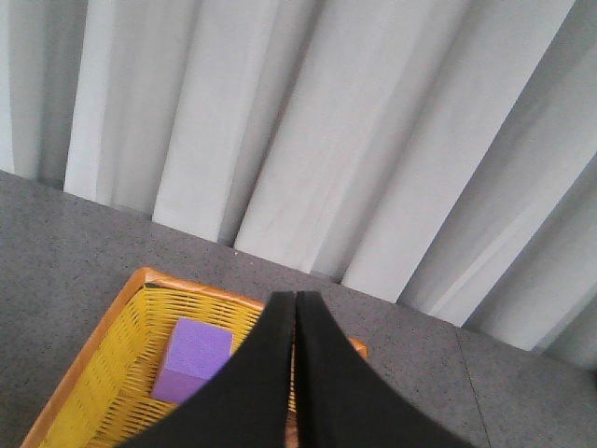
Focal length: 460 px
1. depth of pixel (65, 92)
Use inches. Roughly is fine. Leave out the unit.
26
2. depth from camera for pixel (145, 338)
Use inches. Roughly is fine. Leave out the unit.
20
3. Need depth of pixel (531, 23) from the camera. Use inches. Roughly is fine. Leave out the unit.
20
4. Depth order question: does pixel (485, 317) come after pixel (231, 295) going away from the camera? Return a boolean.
True
